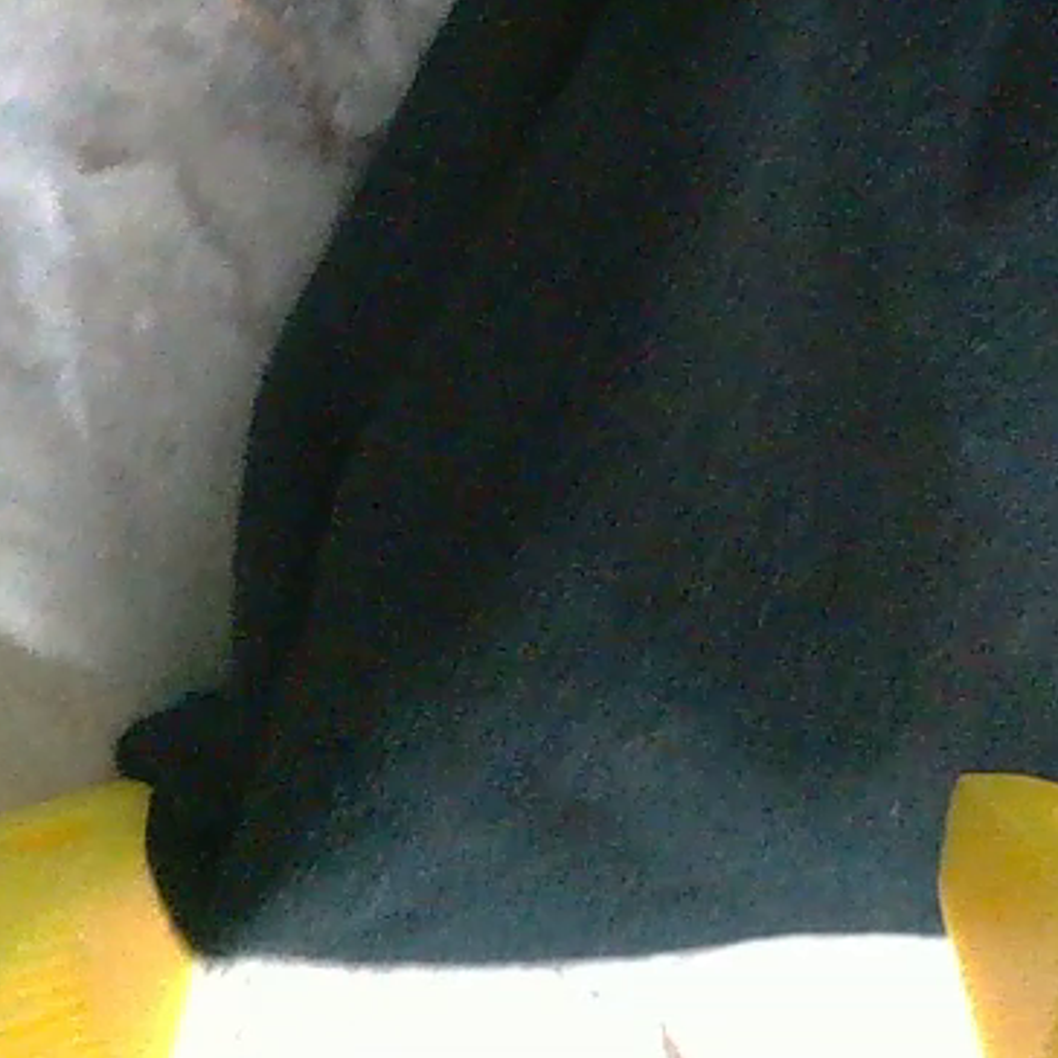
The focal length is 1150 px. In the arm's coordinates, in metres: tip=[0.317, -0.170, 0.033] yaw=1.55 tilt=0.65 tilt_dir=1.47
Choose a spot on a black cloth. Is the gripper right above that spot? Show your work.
Black cloth: pixel (873, 353)
Going straight down, the gripper lands at: (534, 802)
Error right in the picture ≈ 0.039 m
Error up in the picture ≈ 0.030 m
Picture right, in the arm's axes = (cos(yaw), sin(yaw)) = (cos(1.55), sin(1.55)) = (0.021, 1.000)
Picture up, in the arm's axes = (-sin(yaw), cos(yaw)) = (-1.000, 0.021)
Move = error right * picture right + error up * picture up = 0.039 * (0.021, 1.000) + 0.030 * (-1.000, 0.021) = (-0.029, 0.040) m
New position = tip + move = (0.317, -0.170) + (-0.029, 0.040) = (0.288, -0.130) m
Distance to move = sqrt((-0.029)^2 + 0.040^2) = 0.049 m
Lined up (within 0.02 m)? 0.049 >= 0.02, so no
